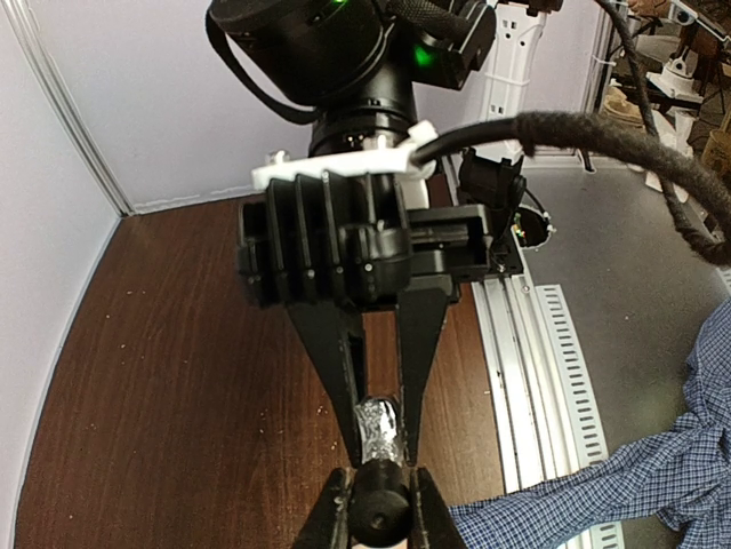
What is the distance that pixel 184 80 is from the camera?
56.0 centimetres

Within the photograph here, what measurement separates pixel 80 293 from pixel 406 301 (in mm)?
766

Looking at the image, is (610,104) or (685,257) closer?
(685,257)

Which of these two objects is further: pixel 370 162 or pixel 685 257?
pixel 685 257

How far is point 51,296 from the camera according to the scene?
1.794 feet

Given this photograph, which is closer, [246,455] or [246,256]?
[246,256]

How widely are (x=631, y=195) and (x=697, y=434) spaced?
1.558 feet

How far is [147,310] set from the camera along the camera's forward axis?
0.559m

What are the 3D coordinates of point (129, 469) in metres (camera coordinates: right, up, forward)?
(-0.325, -0.242, 0.399)

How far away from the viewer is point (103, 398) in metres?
0.465

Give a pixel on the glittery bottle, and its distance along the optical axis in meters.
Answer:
(378,426), 0.140 meters

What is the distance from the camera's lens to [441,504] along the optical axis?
0.236 ft

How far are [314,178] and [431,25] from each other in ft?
0.448

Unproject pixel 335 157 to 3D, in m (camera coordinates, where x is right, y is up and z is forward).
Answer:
(-0.009, 0.028, 0.081)

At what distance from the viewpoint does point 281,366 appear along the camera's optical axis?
0.478 m

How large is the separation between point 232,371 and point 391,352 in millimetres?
212

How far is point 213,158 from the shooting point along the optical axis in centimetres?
69.5

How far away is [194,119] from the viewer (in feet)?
2.049
